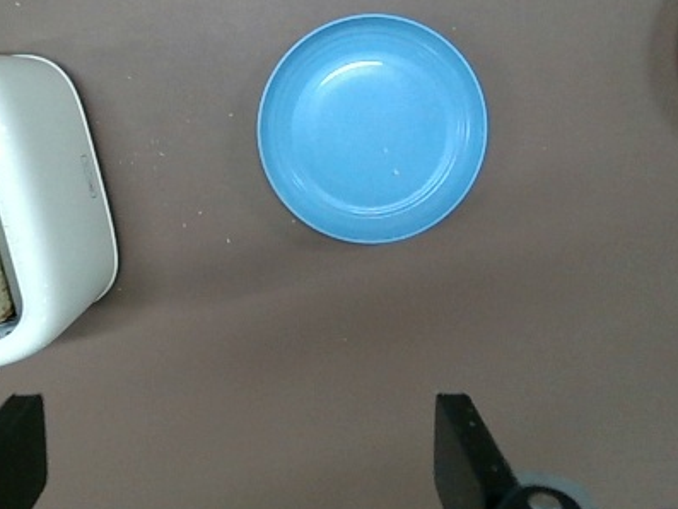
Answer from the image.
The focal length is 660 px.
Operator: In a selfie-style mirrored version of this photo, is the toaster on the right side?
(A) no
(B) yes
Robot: (B)
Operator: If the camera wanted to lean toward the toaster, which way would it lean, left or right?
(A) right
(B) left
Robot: (B)
